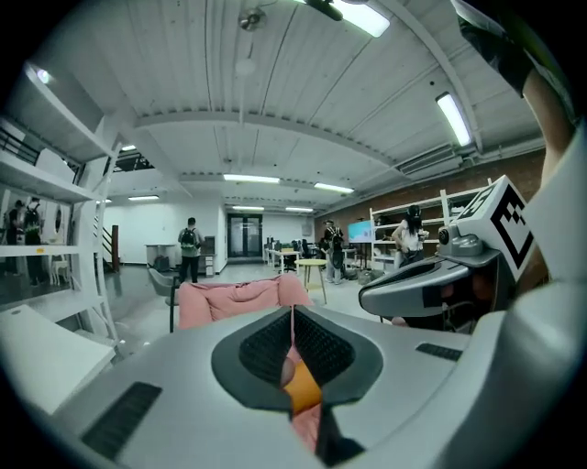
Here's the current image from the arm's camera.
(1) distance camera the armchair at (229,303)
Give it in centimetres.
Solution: Maybe 59.4 cm.
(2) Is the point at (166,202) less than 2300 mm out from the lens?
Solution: no
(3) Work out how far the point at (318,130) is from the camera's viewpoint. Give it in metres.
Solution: Around 1.976 m.
